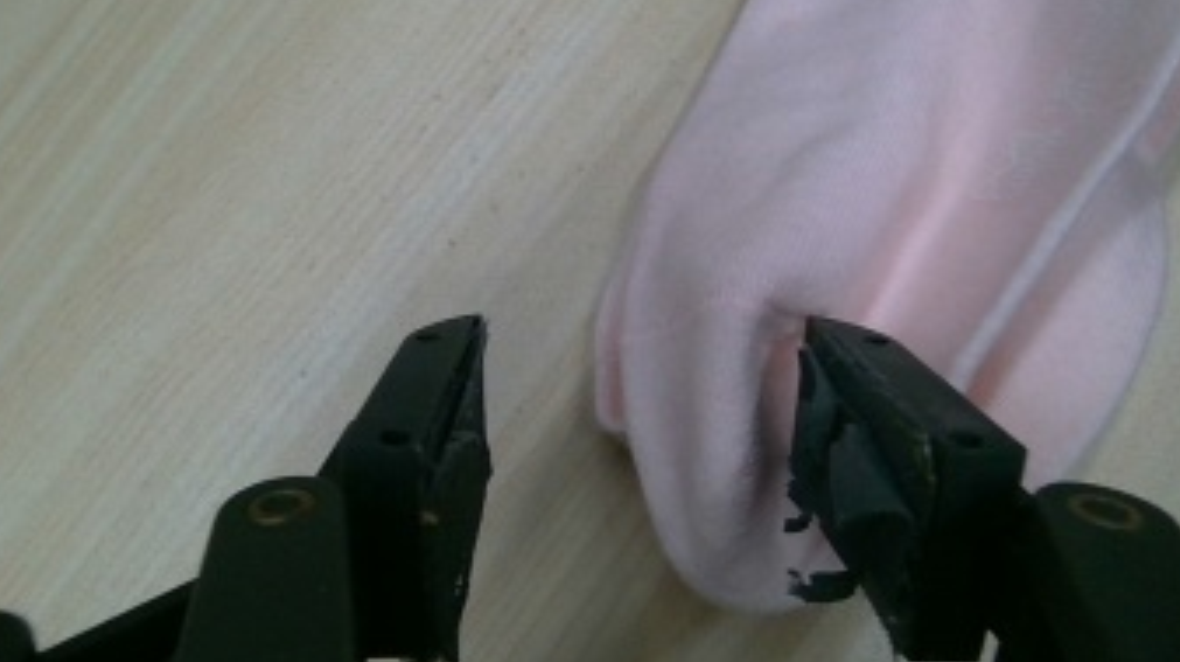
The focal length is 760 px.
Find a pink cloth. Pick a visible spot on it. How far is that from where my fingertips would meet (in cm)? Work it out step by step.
Where the fingertips would meet: pixel (642, 390), depth ~ 11.4 cm
Pink cloth: pixel (905, 190), depth ~ 12.5 cm
Forward = object depth - fingertip depth = 12.5 - 11.4 = 1.1 cm
Right of the fingertips ~ 4.4 cm
Down from the fingertips ~ -3.2 cm
Distance = sqrt(forward**2 + right**2 + down**2) = sqrt(1.1**2 + 4.4**2 + (-3.2)**2) = 5.6 cm
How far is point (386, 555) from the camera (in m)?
0.073
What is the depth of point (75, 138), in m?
0.145
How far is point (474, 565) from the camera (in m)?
0.124
